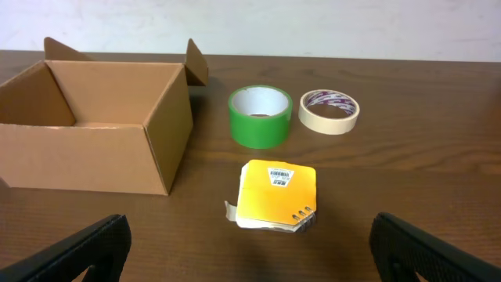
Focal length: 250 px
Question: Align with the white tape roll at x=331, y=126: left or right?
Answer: right

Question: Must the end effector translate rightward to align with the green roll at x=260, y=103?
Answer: yes

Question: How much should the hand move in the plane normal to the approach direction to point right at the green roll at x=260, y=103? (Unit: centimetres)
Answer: right 1.7 centimetres and down 4.2 centimetres

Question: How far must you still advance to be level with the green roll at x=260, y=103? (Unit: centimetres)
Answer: 31.5 centimetres

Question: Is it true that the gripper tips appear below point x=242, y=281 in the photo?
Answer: no

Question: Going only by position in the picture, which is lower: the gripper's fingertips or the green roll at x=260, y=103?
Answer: the gripper's fingertips

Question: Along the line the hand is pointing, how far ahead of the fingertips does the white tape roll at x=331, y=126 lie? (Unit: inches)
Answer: 10.8 inches

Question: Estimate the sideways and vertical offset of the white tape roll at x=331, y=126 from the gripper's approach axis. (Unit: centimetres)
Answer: right 11.9 centimetres and down 6.5 centimetres

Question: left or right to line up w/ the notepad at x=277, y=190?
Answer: right

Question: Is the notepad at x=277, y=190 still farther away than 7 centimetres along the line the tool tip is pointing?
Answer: yes

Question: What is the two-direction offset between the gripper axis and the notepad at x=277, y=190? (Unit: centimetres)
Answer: right 3.1 centimetres and down 9.3 centimetres

